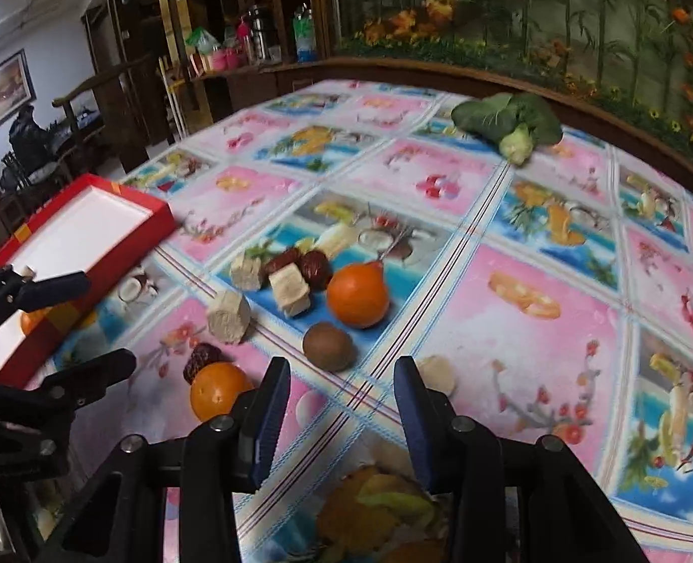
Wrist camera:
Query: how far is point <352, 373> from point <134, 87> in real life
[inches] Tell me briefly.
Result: Looks like 153.5 inches.
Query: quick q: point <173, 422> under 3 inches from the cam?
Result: no
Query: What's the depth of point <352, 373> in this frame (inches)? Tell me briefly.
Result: Point <352, 373> sits about 5.9 inches away.
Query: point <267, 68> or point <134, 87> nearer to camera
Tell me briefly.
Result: Point <267, 68> is nearer.
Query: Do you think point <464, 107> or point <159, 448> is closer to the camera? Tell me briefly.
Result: Closer: point <159, 448>
